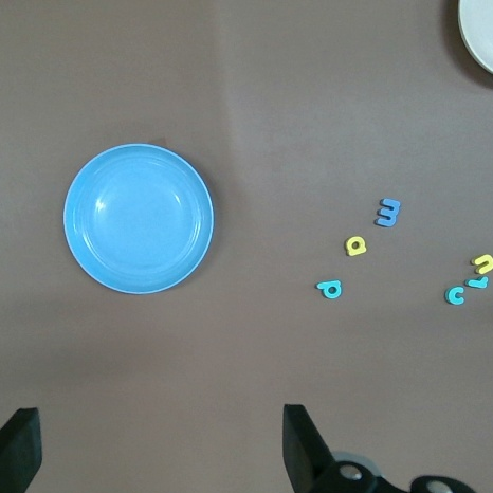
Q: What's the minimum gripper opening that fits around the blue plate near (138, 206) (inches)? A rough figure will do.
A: 8 inches
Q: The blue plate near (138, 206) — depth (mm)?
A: 556 millimeters
